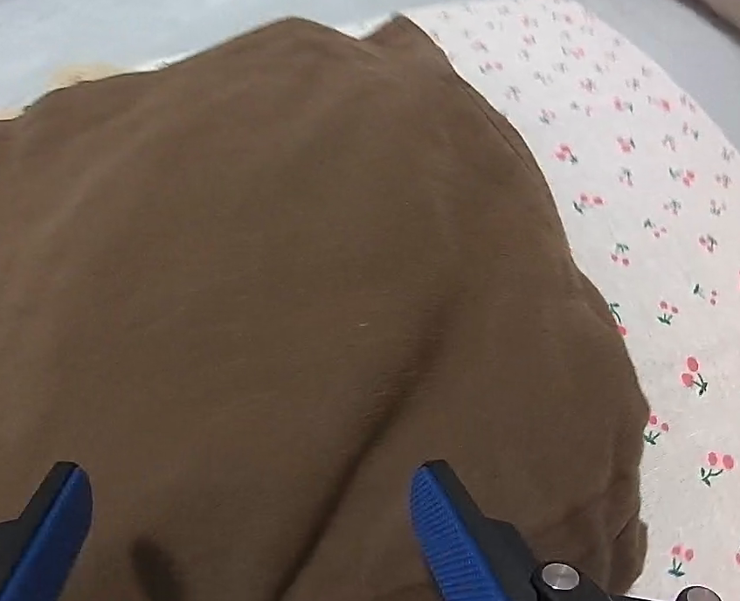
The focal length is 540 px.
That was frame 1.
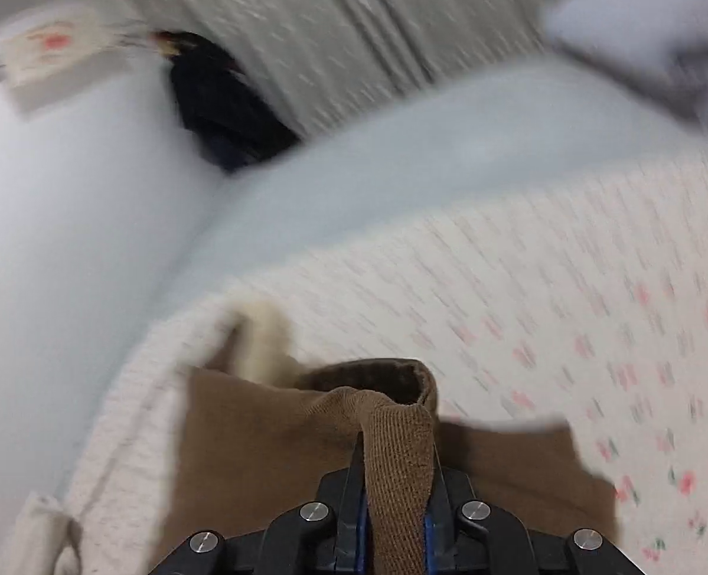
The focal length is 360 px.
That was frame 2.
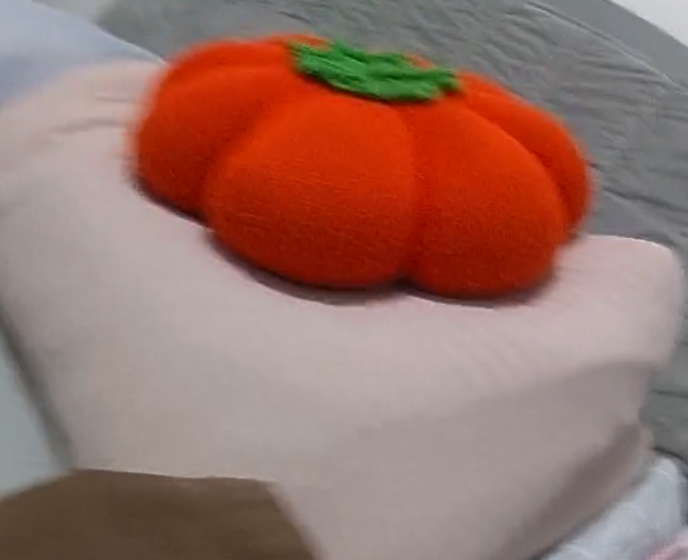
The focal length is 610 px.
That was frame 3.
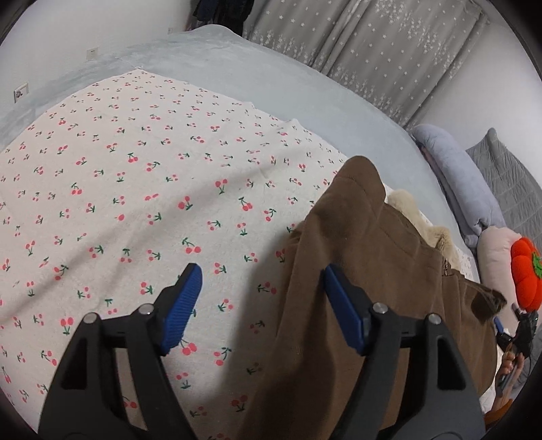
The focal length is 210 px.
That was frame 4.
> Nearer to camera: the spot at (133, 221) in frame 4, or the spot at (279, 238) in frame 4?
the spot at (133, 221) in frame 4
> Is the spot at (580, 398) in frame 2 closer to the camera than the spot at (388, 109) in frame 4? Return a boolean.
true
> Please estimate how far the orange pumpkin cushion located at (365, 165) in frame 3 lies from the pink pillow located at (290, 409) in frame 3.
16.5 cm
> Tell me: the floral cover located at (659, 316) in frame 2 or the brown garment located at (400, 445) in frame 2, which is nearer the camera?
the brown garment
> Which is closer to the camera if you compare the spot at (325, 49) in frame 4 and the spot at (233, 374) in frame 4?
the spot at (233, 374) in frame 4
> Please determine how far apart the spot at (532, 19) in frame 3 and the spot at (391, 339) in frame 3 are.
70.9 cm
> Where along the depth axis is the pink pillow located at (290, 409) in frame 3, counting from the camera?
30.4 cm
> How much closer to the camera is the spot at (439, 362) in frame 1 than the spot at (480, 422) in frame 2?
4.2 cm
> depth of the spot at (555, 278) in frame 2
25.6 cm
